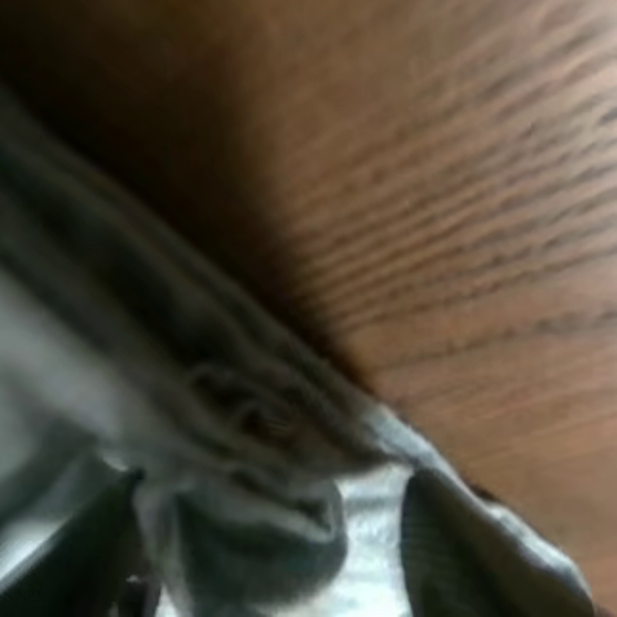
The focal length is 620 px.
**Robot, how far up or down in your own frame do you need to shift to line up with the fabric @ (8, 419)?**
Up: 1.3 centimetres.

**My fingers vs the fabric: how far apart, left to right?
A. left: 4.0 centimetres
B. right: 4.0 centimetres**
A.

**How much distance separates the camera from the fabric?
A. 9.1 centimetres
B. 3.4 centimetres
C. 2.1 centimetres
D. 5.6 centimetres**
A.

